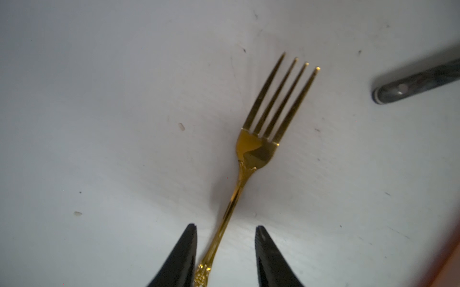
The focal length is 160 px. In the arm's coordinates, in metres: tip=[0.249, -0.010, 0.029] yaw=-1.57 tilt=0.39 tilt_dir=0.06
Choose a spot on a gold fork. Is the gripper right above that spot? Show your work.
Gold fork: pixel (259, 146)
Going straight down, the gripper lands at: (228, 212)
Error right in the picture ≈ 0.021 m
Error up in the picture ≈ 0.044 m
Picture right, in the arm's axes = (cos(yaw), sin(yaw)) = (cos(-1.57), sin(-1.57)) = (0.001, -1.000)
Picture up, in the arm's axes = (-sin(yaw), cos(yaw)) = (1.000, 0.001)
Move = error right · picture right + error up · picture up = 0.021 · (0.001, -1.000) + 0.044 · (1.000, 0.001) = (0.044, -0.021) m
Target = tip + move = (0.249, -0.010) + (0.044, -0.021) = (0.293, -0.031) m
Length of the move = √(0.044² + (-0.021)²) = 0.049 m
Lined up (within 0.02 m)? 0.049 ≥ 0.02, so no
